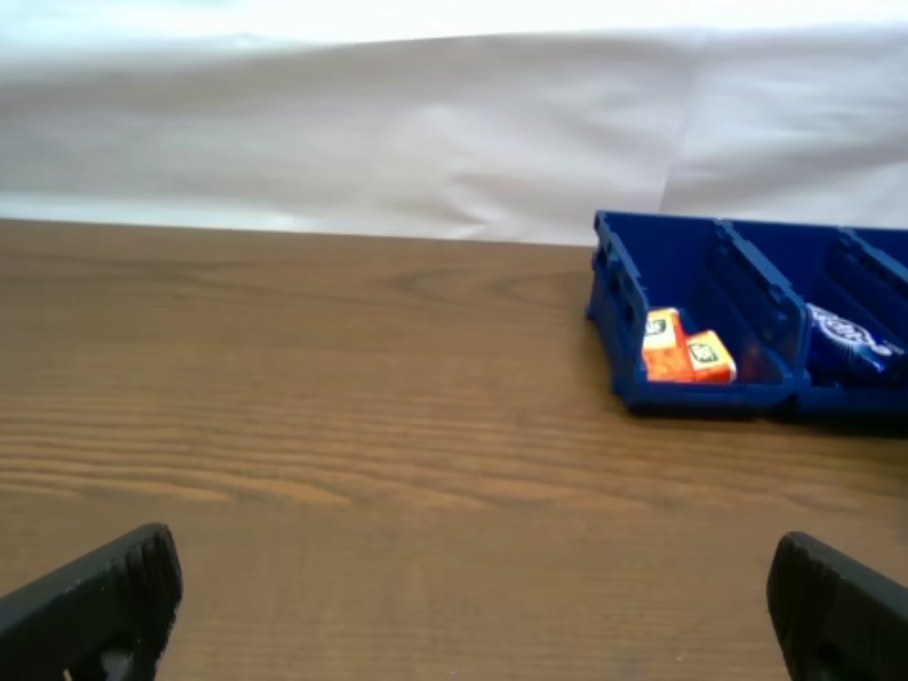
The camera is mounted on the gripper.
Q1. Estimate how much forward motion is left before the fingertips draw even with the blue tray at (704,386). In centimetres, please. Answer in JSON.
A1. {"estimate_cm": 26.1}

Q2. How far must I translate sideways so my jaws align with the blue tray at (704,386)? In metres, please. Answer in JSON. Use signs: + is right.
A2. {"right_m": 0.132}

